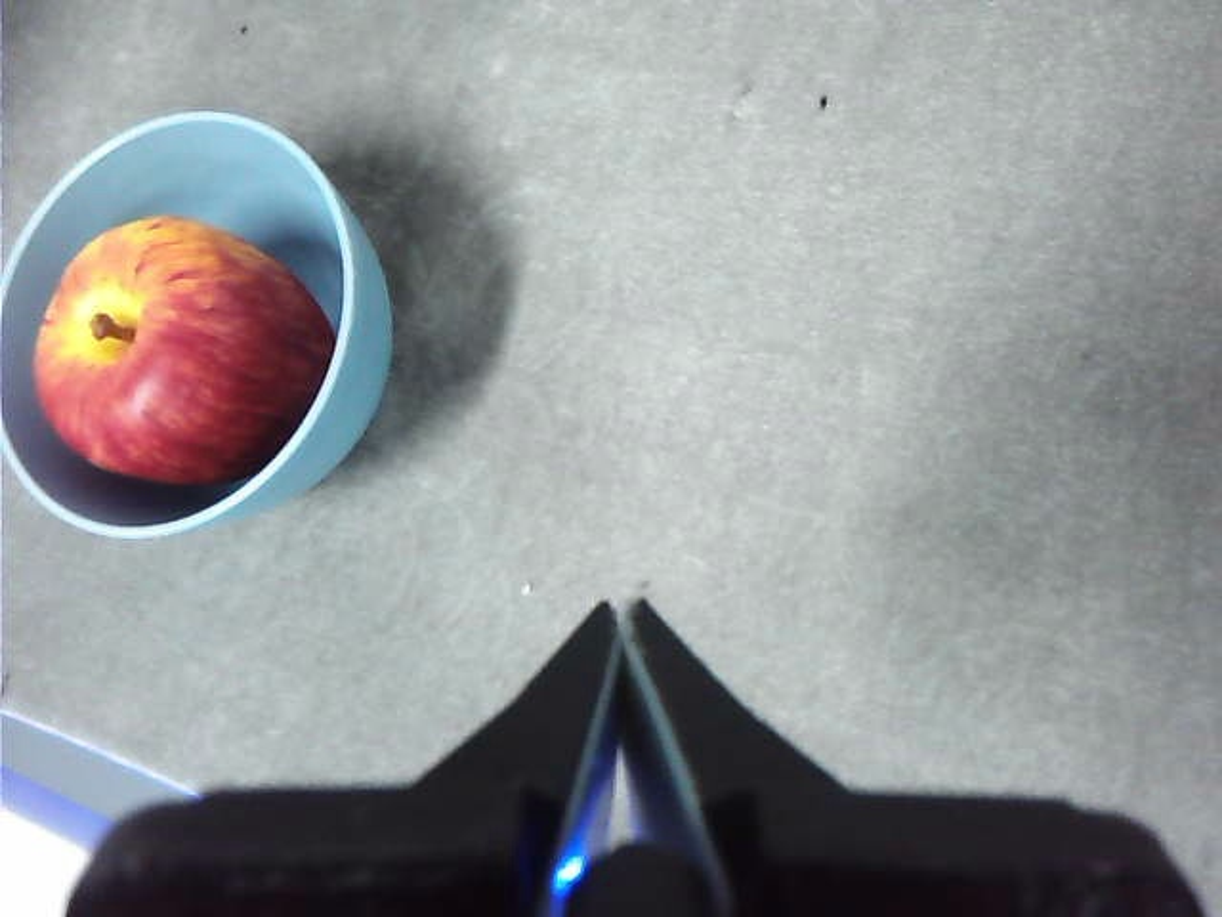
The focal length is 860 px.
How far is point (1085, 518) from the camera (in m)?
0.22
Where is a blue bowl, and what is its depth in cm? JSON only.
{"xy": [352, 306], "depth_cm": 22.4}
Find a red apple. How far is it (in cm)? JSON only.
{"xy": [182, 350], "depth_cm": 22.0}
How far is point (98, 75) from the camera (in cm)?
33.2
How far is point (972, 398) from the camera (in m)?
0.23
